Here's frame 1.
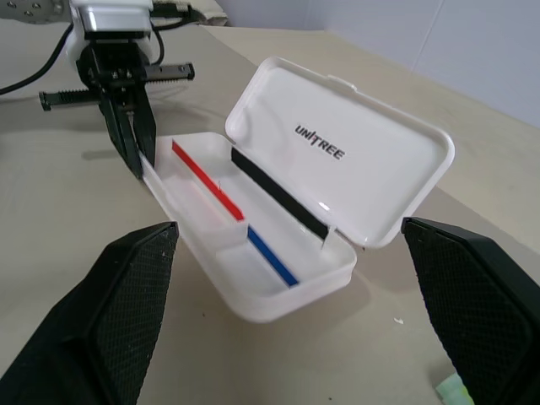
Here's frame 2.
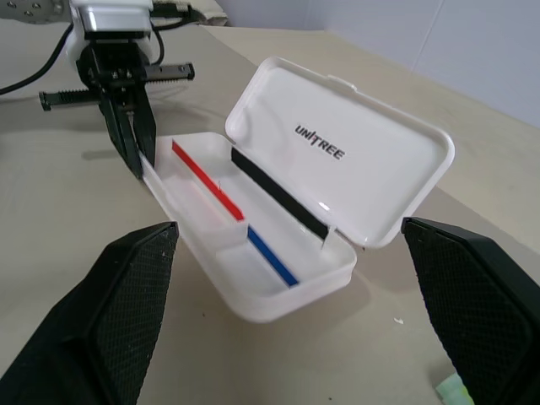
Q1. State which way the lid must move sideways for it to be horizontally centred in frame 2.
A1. Left.

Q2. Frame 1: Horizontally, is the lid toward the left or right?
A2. Right.

